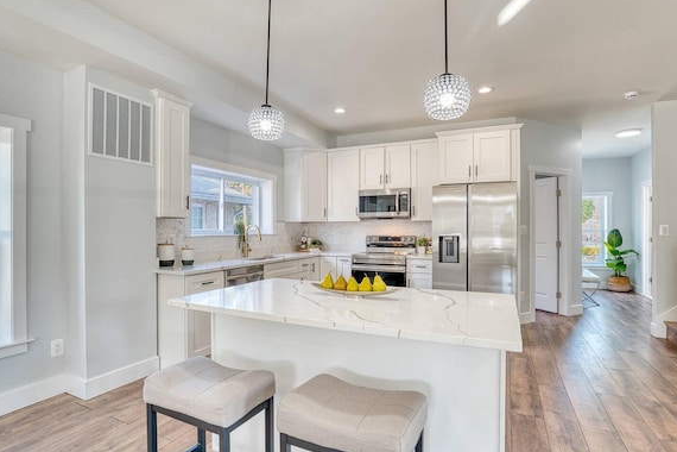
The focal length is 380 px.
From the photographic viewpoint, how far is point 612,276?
288 inches

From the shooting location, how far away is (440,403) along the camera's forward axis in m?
1.60

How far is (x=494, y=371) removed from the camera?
151 centimetres

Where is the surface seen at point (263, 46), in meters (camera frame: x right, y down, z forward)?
(-0.59, -1.39, 2.99)

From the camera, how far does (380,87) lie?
3859 mm

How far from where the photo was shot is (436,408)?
5.27 feet

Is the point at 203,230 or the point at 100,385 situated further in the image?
the point at 203,230

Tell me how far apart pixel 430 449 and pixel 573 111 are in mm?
4440

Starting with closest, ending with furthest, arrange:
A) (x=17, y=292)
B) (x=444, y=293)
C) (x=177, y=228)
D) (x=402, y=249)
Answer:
(x=444, y=293) → (x=17, y=292) → (x=177, y=228) → (x=402, y=249)

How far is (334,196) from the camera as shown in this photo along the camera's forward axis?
5443 mm

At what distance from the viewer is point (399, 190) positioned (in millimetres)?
4997

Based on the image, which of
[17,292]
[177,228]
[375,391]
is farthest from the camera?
[177,228]

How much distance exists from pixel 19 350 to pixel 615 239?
28.4 ft

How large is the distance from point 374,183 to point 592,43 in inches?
110

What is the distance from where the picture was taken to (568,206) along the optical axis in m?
5.27

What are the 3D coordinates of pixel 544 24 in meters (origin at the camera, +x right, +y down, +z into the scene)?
(1.42, -1.39, 2.67)

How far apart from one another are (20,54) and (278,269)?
9.27 ft

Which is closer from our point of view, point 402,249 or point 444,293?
point 444,293

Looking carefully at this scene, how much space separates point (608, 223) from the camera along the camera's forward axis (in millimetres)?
7523

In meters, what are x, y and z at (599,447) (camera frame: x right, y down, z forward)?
(1.49, 1.27, 2.18)

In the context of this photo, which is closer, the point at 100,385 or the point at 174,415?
the point at 174,415

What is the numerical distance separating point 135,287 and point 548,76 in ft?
13.4

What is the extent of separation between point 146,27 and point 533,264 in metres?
4.92
